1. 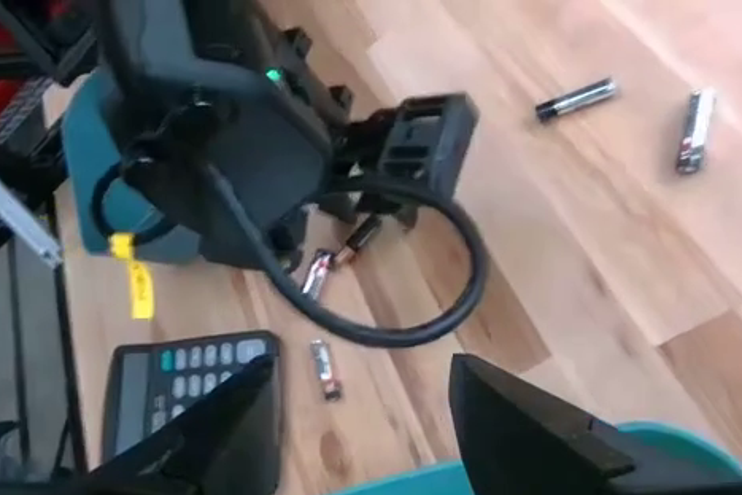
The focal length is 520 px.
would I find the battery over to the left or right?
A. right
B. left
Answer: A
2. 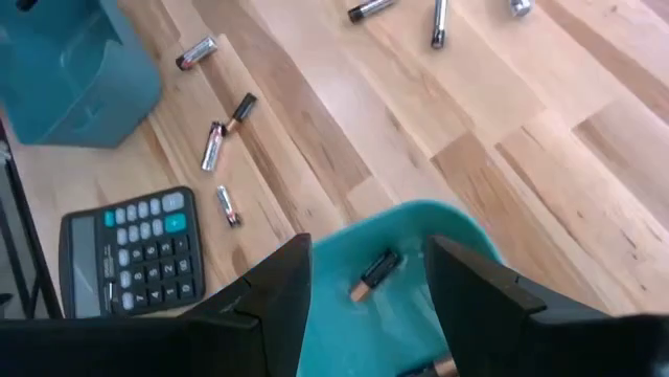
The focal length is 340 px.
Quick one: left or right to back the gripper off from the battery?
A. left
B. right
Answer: B
